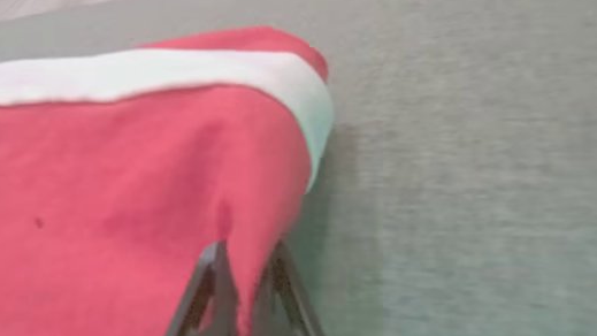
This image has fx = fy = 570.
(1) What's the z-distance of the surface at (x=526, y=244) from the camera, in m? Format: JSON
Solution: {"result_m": 0.124}
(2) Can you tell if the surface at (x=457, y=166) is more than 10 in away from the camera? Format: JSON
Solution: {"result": false}
